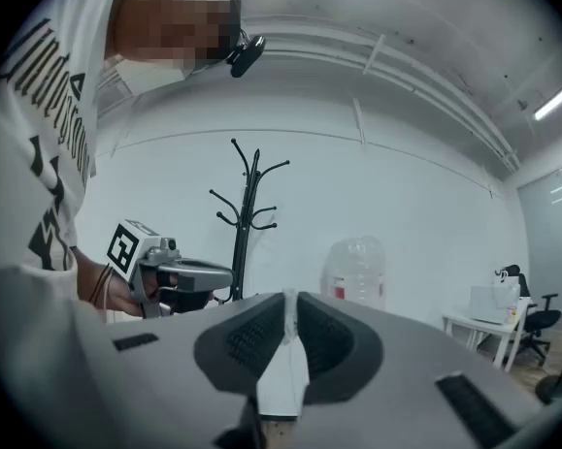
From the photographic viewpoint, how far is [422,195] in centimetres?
87.3

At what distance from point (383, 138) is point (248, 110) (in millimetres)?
1210

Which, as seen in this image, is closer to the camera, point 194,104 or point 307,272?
point 307,272

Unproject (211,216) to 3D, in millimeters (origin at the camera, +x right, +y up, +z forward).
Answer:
(-445, 48, 888)

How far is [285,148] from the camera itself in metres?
0.972

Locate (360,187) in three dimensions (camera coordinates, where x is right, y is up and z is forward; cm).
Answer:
(53.7, 24.9, 89.5)

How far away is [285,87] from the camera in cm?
114.8

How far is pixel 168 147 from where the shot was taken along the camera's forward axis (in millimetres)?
1032

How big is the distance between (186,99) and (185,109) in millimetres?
222

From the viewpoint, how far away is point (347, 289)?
21.76 inches

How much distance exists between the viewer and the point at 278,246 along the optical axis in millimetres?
831

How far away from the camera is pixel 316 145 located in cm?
97.3

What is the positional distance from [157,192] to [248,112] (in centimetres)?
100.2

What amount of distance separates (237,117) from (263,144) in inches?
16.40

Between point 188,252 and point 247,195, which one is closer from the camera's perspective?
point 247,195

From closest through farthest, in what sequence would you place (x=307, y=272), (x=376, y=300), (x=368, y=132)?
(x=376, y=300)
(x=307, y=272)
(x=368, y=132)

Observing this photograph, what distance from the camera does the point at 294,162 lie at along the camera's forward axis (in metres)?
0.945
